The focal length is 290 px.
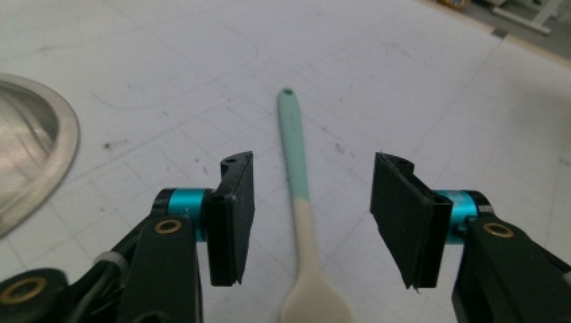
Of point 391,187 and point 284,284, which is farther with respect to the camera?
point 284,284

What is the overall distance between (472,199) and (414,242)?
0.063 ft

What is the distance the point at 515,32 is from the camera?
254.2 centimetres

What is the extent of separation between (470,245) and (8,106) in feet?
0.78

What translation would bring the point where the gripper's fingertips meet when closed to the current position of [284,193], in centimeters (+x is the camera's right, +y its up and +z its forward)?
(-1.0, -1.1, 6.0)

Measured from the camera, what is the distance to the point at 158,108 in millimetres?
201

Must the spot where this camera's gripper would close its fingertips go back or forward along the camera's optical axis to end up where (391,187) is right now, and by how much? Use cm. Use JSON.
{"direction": "back", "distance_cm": 2.2}

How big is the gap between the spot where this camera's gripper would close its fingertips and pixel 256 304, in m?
0.06

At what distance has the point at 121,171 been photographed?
0.537ft

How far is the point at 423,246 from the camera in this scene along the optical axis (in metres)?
0.07

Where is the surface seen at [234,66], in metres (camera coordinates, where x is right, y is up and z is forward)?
(-0.043, 0.081, 0.249)

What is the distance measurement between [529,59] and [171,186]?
1.531ft

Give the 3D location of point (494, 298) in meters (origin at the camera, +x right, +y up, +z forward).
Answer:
(0.040, -0.026, 0.055)

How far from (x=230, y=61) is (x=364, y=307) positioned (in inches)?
8.39

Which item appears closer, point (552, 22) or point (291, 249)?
point (291, 249)

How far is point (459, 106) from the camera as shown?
0.27m

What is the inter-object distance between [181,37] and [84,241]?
0.20m

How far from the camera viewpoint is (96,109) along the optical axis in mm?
190

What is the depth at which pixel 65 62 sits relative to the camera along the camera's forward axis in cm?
21.6

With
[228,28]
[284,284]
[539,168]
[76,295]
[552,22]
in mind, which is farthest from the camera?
[552,22]

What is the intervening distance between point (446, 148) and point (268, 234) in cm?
16.0

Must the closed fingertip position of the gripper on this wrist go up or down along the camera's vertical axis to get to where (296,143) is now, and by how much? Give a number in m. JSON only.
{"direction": "up", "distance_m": 0.020}

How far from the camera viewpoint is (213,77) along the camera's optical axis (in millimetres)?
235

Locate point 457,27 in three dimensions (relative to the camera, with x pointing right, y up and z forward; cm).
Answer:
(24.3, 19.0, 41.1)

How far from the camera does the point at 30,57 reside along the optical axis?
213mm

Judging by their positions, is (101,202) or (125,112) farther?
(125,112)

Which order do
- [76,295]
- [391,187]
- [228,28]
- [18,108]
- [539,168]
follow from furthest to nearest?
[228,28], [539,168], [18,108], [391,187], [76,295]
